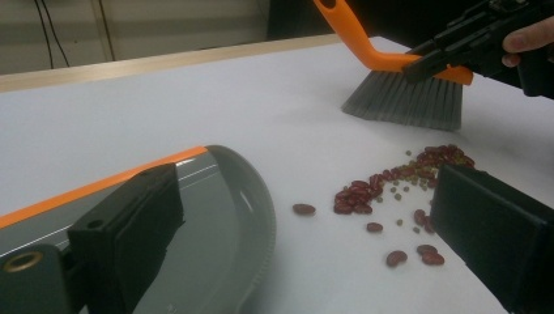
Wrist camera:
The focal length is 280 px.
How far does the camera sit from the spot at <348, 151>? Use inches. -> 11.3 in
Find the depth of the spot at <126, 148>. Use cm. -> 24.6 cm
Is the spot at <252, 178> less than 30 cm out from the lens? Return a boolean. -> true
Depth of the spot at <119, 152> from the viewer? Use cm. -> 24.1 cm
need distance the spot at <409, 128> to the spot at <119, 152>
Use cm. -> 30.9 cm
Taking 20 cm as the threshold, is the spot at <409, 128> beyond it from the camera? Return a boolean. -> true
